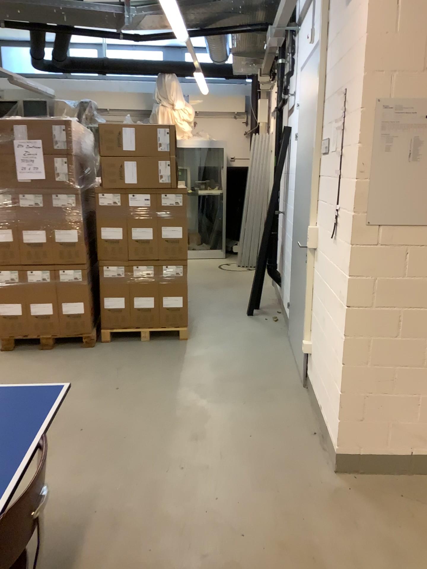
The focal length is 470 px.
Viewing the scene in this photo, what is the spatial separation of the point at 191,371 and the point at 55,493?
155 centimetres

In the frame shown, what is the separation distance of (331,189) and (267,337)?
1.96 metres

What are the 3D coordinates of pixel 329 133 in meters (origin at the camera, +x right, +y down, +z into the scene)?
(0.69, -0.86, 2.80)

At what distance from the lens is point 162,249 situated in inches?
163

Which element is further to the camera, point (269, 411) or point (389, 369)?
point (269, 411)

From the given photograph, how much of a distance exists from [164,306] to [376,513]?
8.44 ft

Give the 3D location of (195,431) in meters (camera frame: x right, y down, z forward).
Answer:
(-0.10, 0.91, 2.82)

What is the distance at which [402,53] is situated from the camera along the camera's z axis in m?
2.00

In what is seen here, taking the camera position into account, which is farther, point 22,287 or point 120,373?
point 22,287

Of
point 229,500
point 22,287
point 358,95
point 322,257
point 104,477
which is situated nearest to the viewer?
point 358,95

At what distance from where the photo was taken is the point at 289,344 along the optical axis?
13.6 feet

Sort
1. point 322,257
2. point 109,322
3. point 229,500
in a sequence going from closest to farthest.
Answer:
point 229,500 → point 322,257 → point 109,322

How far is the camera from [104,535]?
2018 millimetres

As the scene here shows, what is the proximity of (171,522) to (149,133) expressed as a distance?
295 centimetres

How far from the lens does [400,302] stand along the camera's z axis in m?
2.22

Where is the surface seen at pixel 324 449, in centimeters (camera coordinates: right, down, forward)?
(62, 95, 263)

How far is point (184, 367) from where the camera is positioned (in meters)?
3.75

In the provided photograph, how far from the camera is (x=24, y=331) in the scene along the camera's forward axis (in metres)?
4.00

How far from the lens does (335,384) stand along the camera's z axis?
7.77 feet

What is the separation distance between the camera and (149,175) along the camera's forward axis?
3988 millimetres

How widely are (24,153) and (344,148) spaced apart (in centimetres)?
262

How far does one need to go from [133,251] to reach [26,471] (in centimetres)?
299

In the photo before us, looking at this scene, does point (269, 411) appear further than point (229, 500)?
Yes
